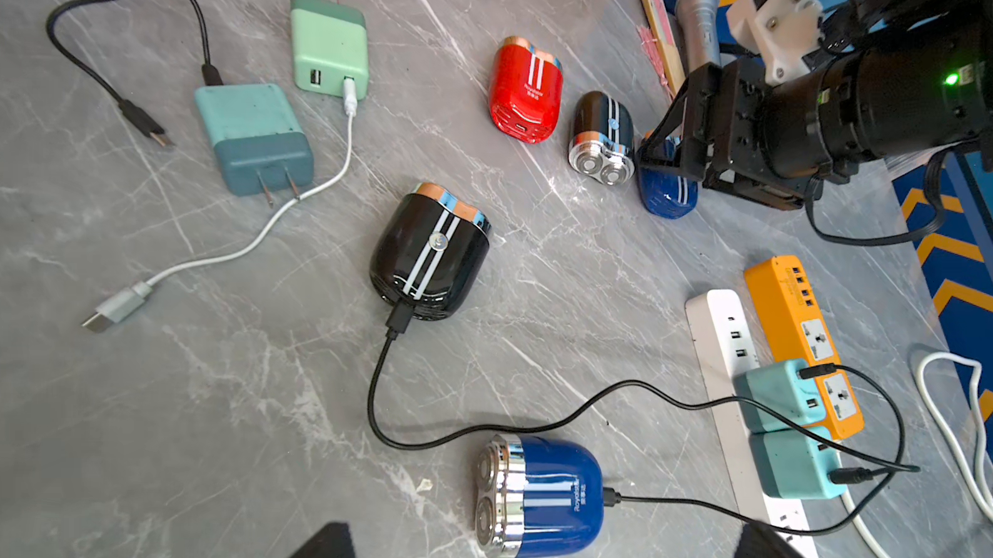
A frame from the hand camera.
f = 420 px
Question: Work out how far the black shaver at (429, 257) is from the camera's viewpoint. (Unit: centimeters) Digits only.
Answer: 22.7

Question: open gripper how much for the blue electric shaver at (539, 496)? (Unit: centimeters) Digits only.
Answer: 6.9

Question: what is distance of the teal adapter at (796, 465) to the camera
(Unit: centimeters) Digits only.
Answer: 27.6

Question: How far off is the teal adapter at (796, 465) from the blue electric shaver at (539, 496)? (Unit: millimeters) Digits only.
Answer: 180

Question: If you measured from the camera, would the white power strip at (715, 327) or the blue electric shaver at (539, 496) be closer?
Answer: blue electric shaver

